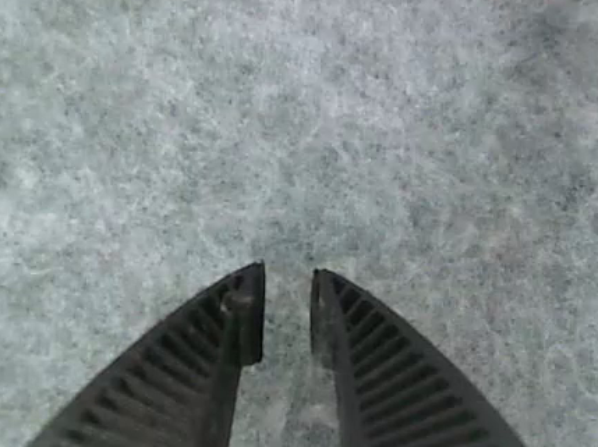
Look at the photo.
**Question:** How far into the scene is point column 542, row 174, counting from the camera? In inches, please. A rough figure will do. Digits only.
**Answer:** 7

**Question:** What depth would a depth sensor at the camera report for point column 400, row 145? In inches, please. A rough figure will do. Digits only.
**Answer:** 7

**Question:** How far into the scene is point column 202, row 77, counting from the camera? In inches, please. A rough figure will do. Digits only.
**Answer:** 7

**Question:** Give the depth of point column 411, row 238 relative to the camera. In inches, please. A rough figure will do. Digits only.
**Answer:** 7

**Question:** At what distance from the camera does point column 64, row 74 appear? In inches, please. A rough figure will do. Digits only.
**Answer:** 7

